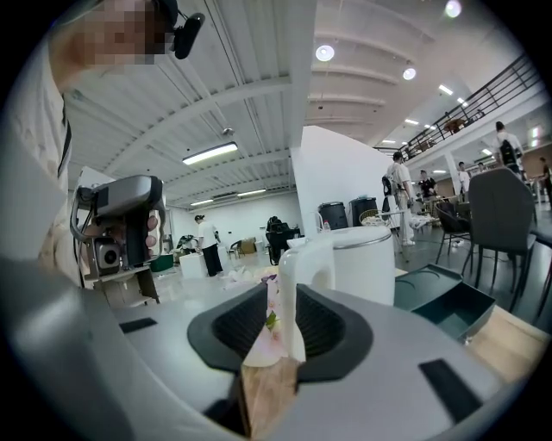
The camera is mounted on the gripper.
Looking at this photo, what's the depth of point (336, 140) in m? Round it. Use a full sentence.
The camera sees point (336, 140) at a depth of 3.1 m.
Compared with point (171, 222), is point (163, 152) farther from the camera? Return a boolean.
False
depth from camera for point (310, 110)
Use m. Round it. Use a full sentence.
The range from the camera to point (310, 110) is 4.8 m.
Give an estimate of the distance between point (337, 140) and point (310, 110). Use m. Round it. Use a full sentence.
Measured point to point, point (337, 140) and point (310, 110) are 3.2 m apart.
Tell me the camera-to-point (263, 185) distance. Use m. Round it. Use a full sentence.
The camera sees point (263, 185) at a depth of 4.9 m.
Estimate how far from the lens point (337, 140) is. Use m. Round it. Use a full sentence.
The depth of point (337, 140) is 3.1 m.
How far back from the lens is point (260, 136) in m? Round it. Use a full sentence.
In this image, the depth of point (260, 136) is roughly 2.4 m.
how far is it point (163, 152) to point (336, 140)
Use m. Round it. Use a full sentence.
The estimated distance from point (336, 140) to point (163, 152) is 4.3 m.
